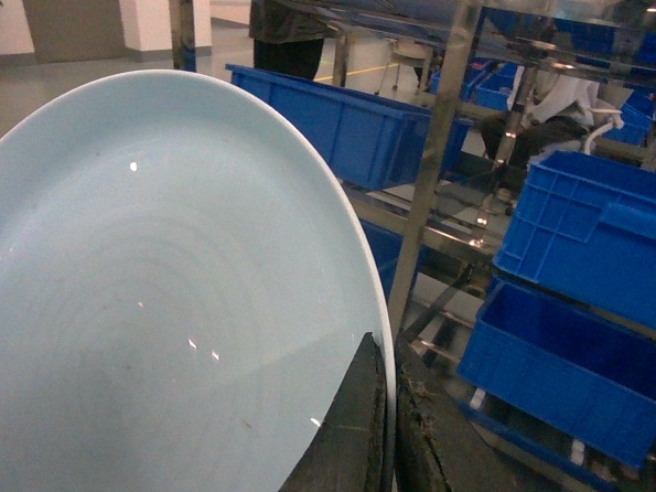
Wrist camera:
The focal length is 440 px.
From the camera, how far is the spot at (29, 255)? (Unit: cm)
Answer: Maybe 14.8cm.
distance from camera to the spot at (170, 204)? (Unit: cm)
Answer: Somewhere near 13.7cm.
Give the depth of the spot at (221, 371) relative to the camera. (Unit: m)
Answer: It's 0.120m away.
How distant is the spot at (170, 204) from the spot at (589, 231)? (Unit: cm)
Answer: Roughly 59.4cm.
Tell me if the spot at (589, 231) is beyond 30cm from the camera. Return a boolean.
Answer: true
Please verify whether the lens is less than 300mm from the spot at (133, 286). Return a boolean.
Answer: true
